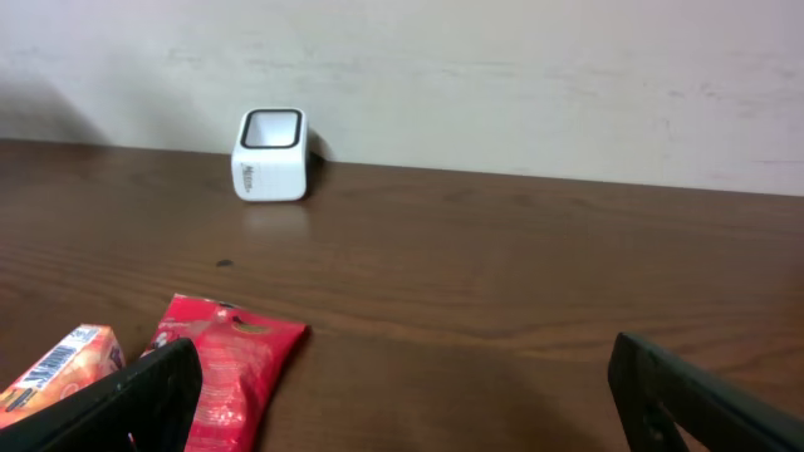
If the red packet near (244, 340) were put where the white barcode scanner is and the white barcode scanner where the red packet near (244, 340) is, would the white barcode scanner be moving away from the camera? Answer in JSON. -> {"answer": "no"}
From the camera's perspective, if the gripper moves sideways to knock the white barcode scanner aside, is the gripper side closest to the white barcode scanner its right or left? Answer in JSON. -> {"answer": "left"}
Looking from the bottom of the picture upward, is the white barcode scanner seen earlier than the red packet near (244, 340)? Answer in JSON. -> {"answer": "no"}
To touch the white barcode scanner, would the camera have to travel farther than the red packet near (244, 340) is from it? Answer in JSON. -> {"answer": "yes"}
